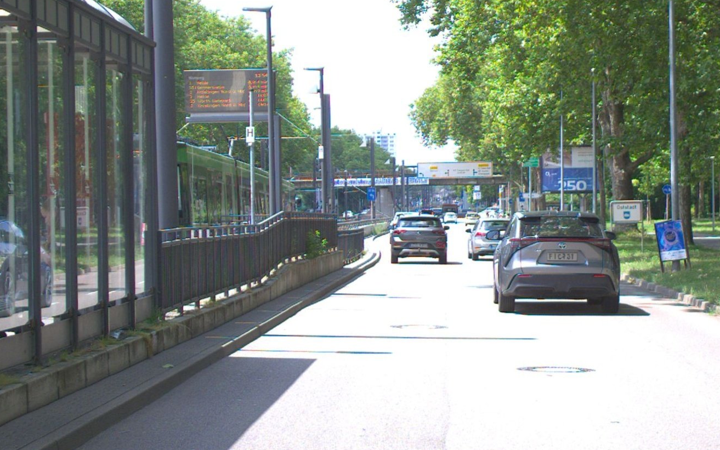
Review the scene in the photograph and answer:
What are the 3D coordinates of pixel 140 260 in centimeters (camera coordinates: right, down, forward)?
(-208, 33, 1783)

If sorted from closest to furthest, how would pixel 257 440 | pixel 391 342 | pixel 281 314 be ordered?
1. pixel 257 440
2. pixel 391 342
3. pixel 281 314

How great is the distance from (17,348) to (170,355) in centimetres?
516

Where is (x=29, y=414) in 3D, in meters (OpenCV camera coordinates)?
(-2.14, 1.22, 12.20)

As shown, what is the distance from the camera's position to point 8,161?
12360 millimetres

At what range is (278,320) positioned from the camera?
24.2 meters

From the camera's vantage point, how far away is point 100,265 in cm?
1568

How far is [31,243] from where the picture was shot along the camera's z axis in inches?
522

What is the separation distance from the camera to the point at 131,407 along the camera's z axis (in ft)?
43.7

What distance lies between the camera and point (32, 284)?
13099 mm

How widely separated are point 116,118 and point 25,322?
3.83 metres

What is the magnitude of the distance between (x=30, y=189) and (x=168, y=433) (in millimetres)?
2005

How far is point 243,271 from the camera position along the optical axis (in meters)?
25.1

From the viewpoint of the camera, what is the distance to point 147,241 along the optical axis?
17.9 m

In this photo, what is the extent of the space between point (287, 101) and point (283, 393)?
18.5m

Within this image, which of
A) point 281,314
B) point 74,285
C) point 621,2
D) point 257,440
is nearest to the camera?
point 257,440

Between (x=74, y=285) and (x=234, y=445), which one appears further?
(x=74, y=285)

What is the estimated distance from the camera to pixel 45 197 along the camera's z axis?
13630 mm

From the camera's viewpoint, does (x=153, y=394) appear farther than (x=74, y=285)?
No

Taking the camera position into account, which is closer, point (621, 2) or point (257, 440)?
point (257, 440)

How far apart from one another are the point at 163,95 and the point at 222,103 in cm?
1571

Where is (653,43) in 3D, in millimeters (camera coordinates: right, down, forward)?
(7262, -4474, 46421)

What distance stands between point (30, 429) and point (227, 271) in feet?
38.5
